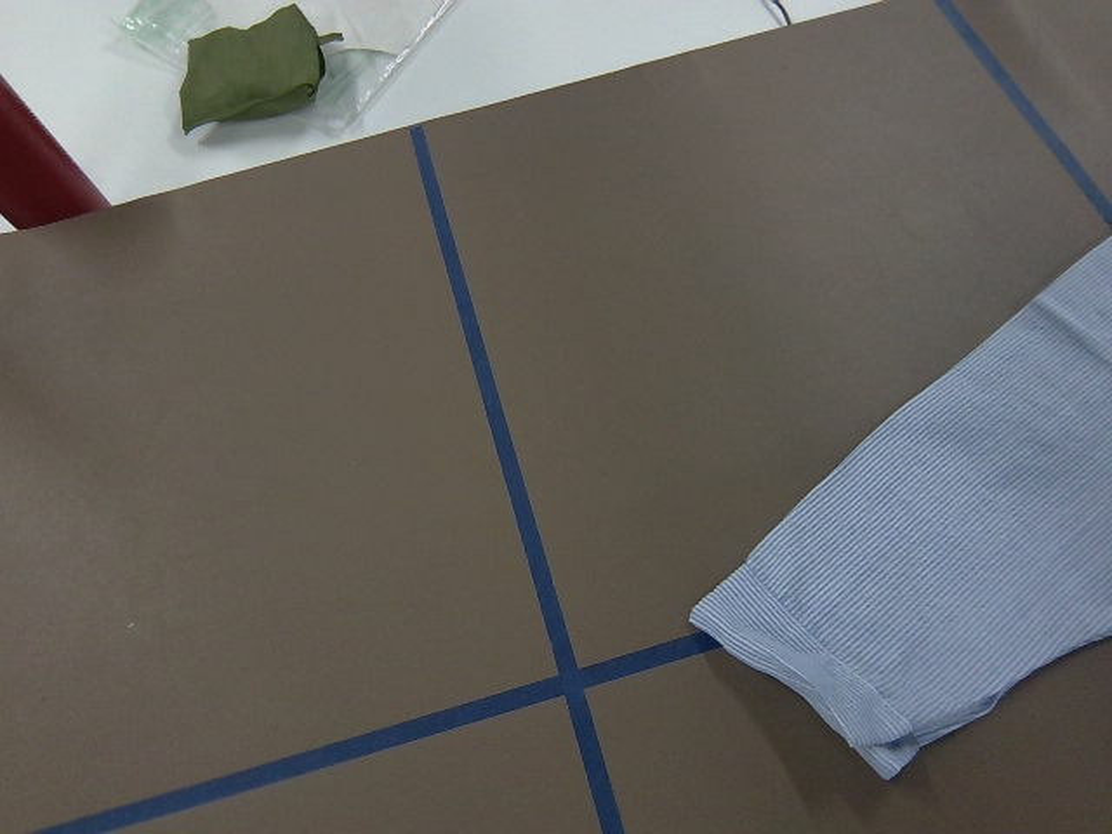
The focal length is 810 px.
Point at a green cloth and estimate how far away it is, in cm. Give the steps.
Position in the image: (261, 70)
Endpoints: (179, 95), (319, 48)
Apparent span = sqrt((319 - 179)^2 + (95 - 48)^2) = 148 px
Physical span: about 12.0 cm
Depth = focal length * physical span / apparent span = 810 * 12.0 / 148 = 65.7 cm
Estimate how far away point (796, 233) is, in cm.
51.2
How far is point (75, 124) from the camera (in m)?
0.67
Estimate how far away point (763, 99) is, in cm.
56.2
